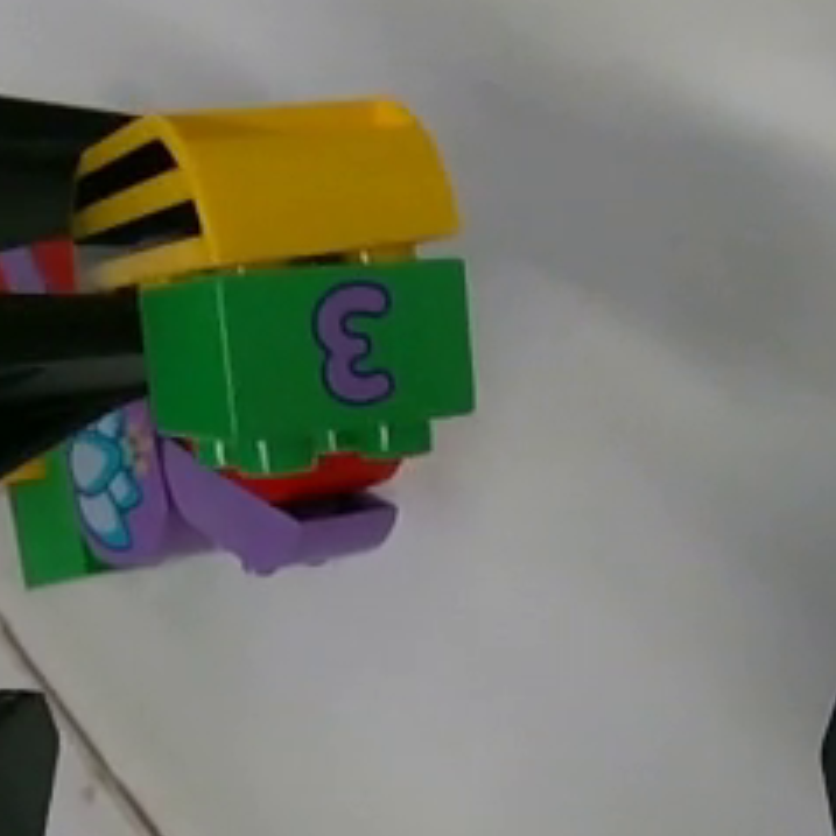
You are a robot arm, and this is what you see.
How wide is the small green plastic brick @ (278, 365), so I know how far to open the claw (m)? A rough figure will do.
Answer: ~0.02 m
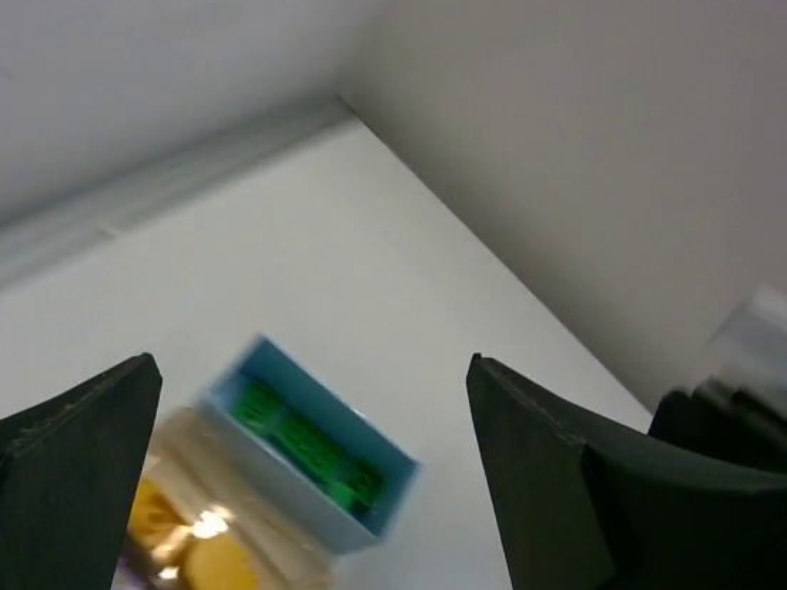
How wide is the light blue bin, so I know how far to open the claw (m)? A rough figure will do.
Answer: ~0.09 m
